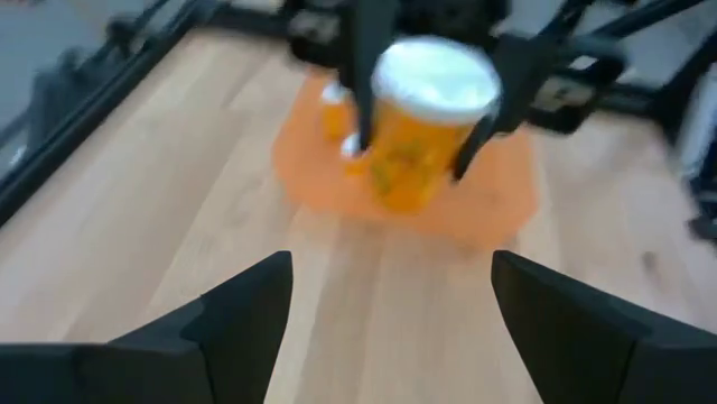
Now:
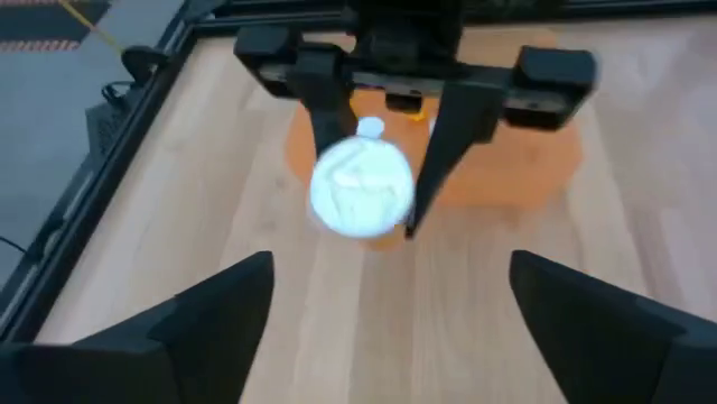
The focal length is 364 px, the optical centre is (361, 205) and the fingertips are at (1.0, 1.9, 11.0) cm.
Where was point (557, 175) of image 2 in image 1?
[512, 221]
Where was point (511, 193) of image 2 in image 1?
[470, 233]
